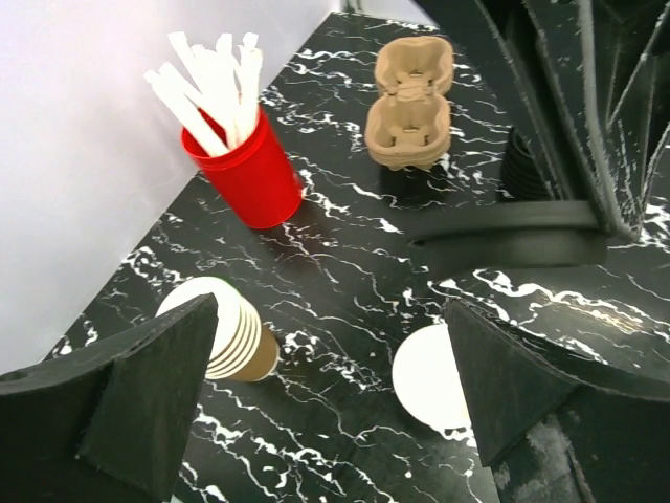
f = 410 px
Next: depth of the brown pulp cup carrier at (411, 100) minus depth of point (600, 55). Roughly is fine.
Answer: Roughly 42 cm
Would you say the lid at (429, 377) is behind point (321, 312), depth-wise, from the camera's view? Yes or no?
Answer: No
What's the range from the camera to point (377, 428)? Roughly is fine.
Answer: Roughly 43 cm
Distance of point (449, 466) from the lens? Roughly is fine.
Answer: Roughly 40 cm
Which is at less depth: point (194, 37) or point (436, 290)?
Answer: Point (436, 290)
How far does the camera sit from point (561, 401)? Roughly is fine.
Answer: Roughly 7 cm
